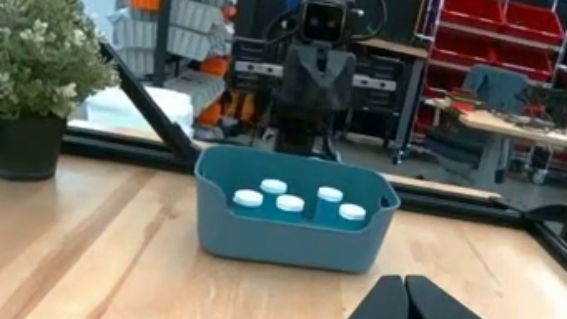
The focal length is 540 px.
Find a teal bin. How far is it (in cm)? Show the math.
Position in the image: (236, 236)
Endpoints: (197, 196), (388, 226)
Size in pixels = sqrt((388 - 197)**2 + (226 - 196)**2) = 193 px
Physical size ~ 18.3 cm
Depth = focal length * physical size / size in pixels = 540 * 18.3 / 193 = 51.2 cm
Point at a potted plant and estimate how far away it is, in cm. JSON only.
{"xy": [7, 60], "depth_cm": 51.2}
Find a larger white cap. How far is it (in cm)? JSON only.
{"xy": [273, 186], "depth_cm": 55.6}
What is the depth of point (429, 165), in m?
4.551
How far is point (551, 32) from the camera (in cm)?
447.0
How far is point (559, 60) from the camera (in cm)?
449.6
